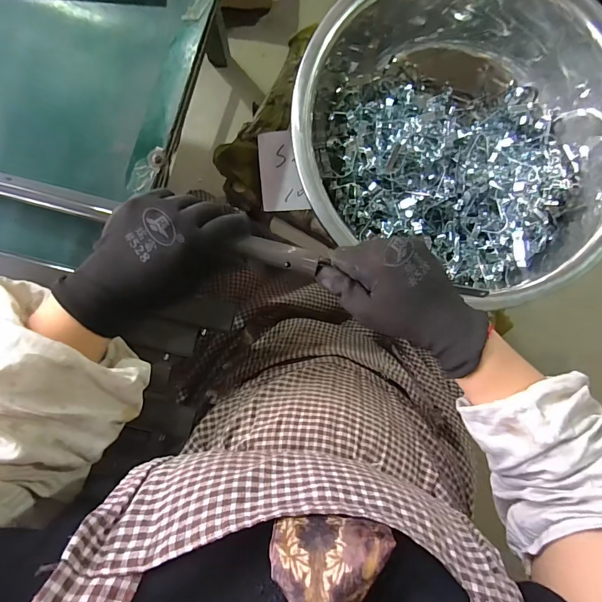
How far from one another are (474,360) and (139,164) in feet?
1.14

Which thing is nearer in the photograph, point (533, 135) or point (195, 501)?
point (195, 501)

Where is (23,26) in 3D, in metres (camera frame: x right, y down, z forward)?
(-0.269, -0.267, 0.378)

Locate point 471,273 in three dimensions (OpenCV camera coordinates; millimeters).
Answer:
(203, -32, 443)

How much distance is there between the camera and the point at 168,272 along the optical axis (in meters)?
0.30

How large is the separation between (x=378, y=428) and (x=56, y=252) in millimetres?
346

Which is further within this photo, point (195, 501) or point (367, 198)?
point (367, 198)

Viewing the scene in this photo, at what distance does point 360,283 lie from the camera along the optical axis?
310 mm

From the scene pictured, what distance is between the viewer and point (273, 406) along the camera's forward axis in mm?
337

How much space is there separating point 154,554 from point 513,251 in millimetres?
448

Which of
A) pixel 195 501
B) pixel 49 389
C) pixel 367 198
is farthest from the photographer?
pixel 367 198

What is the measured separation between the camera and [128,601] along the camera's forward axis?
16.2 centimetres

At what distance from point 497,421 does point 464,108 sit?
415 millimetres

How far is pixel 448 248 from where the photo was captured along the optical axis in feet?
1.49

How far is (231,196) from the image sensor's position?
565 mm

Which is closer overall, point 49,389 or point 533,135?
point 49,389

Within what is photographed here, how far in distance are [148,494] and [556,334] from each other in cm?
194.6

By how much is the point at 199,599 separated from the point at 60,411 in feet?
0.58

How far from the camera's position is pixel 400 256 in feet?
0.95

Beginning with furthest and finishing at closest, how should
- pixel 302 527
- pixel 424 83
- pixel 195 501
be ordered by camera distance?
pixel 424 83 → pixel 195 501 → pixel 302 527

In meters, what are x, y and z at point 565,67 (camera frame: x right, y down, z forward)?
(0.321, -0.282, 0.456)

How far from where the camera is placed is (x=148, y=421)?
358mm

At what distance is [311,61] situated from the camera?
15.85 inches
